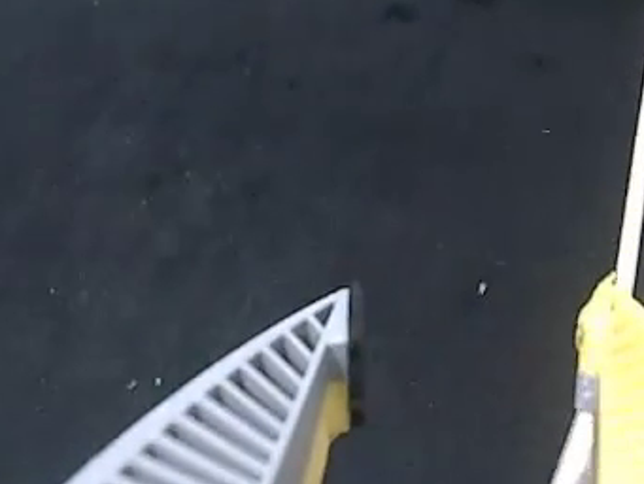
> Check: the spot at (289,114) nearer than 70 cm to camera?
yep
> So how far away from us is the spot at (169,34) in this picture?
It's 36.0 cm away.
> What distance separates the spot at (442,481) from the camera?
About 26.9 cm from the camera.
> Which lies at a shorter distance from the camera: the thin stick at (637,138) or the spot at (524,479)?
The spot at (524,479).
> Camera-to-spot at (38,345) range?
Approximately 29.3 cm.
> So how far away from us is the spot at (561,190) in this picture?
I'd estimate 32.2 cm.
